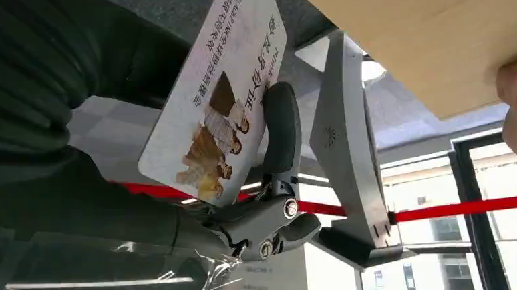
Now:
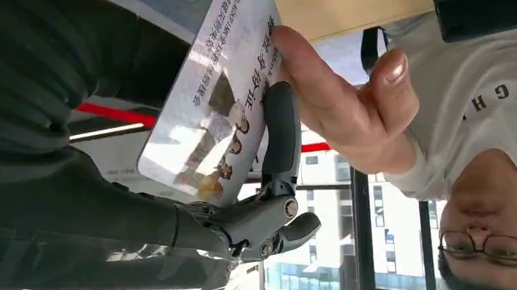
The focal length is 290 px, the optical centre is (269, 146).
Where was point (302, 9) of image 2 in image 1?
[492, 73]
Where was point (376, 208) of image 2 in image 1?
[514, 278]
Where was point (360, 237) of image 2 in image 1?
out of view
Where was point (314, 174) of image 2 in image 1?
[419, 234]
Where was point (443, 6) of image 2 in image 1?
out of view
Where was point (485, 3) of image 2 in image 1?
out of view
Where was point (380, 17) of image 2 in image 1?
out of view
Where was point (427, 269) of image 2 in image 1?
out of view
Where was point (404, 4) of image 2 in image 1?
out of view
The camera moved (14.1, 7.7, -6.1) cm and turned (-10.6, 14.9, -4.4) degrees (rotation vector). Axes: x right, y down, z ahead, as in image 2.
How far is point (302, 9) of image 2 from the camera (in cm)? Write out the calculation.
Same point in image 1: (492, 73)
Lens distortion: small
Corrected for the turn = (492, 73) rotated by (10.6, -14.9, 4.4) degrees = (404, 42)
Disparity in x = 404 - 302 = 102 px
Pixels from centre = 404 - 269 = 135 px
Depth = (focal length * move right - pixels from centre * move ahead) / disparity = (290 * 14.1 - 135 * (-6.1)) / 102 = (4089 - (-823.5)) / 102 = 4912.5 / 102 = 48.2 cm
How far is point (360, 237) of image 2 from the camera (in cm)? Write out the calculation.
Same point in image 1: out of view, so can't triangulate
Depth: about 304.2 cm
